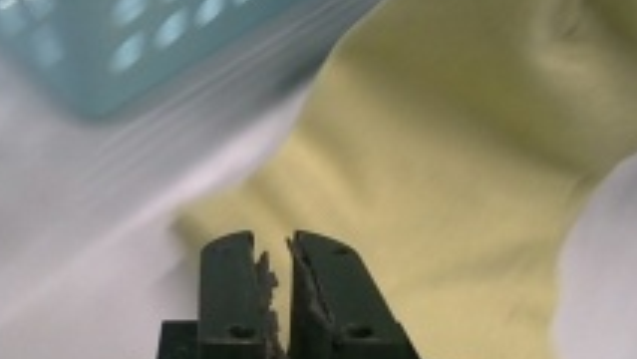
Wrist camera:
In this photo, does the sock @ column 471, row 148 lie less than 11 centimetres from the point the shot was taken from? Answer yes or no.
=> No
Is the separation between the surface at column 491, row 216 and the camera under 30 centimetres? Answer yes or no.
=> Yes
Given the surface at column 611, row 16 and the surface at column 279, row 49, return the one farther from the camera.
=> The surface at column 279, row 49
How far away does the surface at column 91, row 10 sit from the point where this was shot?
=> 14.2 centimetres
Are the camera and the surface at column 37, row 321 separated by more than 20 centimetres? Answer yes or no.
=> No
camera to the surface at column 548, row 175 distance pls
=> 19.0 centimetres
